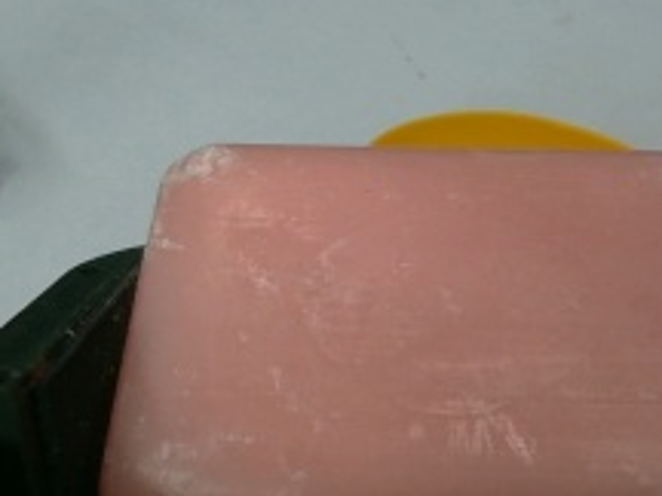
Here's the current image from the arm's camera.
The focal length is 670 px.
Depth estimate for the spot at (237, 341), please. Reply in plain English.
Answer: That's 0.07 meters.
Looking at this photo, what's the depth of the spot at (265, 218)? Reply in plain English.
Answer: The depth is 0.08 meters.
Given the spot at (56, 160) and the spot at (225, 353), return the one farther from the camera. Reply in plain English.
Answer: the spot at (56, 160)
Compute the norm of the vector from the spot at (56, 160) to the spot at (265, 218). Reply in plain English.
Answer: They're about 0.28 meters apart.
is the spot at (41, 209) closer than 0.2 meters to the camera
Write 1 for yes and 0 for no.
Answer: 0
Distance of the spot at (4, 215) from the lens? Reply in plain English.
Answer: Depth: 0.32 meters.
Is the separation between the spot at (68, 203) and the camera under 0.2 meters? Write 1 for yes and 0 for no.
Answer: 0
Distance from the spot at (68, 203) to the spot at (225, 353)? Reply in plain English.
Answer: Somewhere around 0.27 meters.
